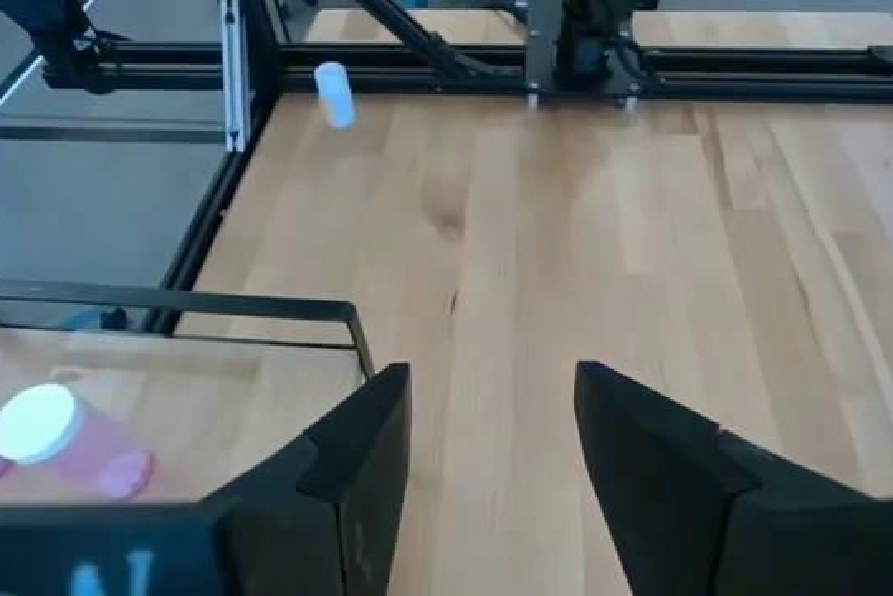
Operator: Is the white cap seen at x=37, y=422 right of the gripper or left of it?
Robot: left
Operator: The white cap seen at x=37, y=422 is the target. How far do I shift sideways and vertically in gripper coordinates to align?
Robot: left: 15.4 cm and down: 5.1 cm
